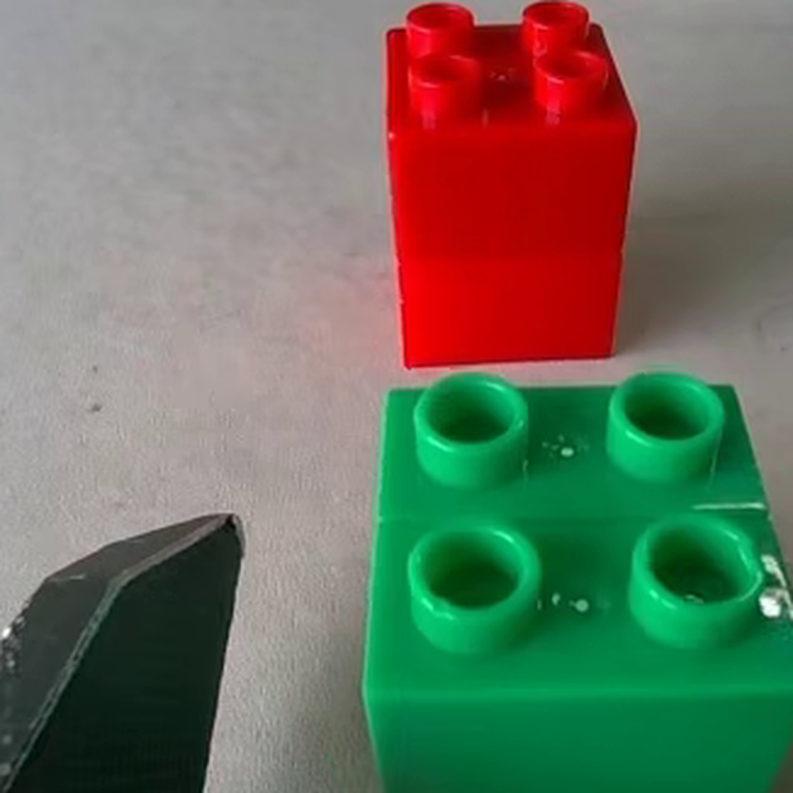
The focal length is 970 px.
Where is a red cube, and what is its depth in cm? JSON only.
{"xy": [507, 117], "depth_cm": 11.5}
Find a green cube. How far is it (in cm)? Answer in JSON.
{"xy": [589, 672], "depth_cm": 7.0}
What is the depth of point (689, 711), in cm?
7.1
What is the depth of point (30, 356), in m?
0.137
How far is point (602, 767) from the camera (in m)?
0.077
